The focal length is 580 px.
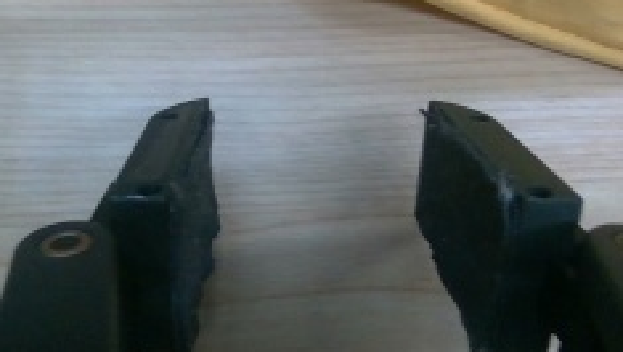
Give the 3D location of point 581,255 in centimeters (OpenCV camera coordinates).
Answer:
(3.2, 0.9, 7.2)

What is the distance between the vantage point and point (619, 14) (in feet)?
0.386

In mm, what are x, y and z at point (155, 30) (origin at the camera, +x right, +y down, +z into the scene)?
(-34, -32, 120)

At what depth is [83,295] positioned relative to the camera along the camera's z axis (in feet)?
0.197

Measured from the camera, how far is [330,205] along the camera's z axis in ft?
0.372

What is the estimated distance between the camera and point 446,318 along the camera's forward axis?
110 mm

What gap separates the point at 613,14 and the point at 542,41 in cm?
1.4

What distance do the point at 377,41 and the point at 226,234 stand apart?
5.3 centimetres

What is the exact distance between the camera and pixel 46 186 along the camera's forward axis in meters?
0.108

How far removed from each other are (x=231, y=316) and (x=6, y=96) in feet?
0.211

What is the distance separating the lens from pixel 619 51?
0.124 meters

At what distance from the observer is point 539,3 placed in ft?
0.390

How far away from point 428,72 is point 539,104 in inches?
0.95

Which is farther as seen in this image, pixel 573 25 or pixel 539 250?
pixel 573 25

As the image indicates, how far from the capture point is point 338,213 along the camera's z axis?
113 millimetres

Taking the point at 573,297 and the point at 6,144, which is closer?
the point at 573,297

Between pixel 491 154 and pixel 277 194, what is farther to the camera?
pixel 277 194

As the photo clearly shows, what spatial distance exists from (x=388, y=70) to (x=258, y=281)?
0.052 m

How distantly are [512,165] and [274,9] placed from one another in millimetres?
69

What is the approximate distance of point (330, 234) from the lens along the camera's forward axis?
112mm

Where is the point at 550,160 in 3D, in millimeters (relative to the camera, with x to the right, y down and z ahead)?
(48, -3, 121)
